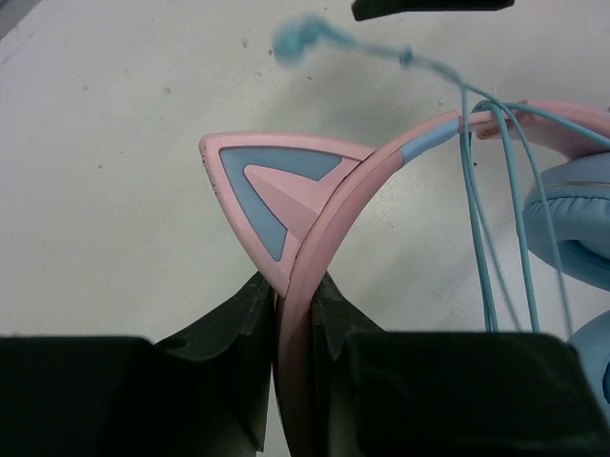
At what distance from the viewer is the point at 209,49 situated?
1.200 feet

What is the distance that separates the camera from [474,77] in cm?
35.9

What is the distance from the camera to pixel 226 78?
0.364 meters

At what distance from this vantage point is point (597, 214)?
0.131 meters

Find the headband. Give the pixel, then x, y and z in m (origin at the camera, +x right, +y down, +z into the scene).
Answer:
(329, 205), at (0.007, -0.007, 0.109)

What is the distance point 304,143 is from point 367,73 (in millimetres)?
286

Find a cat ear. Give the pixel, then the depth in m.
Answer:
(262, 186), 0.109 m

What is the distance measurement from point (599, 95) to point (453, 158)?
159 millimetres

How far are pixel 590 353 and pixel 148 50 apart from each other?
41.7 cm

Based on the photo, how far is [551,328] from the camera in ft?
1.127

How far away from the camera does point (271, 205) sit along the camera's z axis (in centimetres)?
10.9

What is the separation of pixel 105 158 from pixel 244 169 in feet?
1.023

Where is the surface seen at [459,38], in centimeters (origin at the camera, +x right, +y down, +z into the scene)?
(15.3, -18.8, 36.2)

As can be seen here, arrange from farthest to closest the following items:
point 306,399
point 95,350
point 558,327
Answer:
point 558,327
point 306,399
point 95,350

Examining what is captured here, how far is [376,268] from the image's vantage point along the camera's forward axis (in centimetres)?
35.0

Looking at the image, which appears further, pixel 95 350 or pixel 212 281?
pixel 212 281

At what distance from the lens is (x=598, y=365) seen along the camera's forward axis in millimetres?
141

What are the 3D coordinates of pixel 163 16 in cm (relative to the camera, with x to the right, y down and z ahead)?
(-14.2, -21.2, 36.8)

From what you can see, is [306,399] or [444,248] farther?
[444,248]

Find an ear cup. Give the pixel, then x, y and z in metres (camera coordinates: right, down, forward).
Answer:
(572,228), at (0.103, 0.000, 0.140)
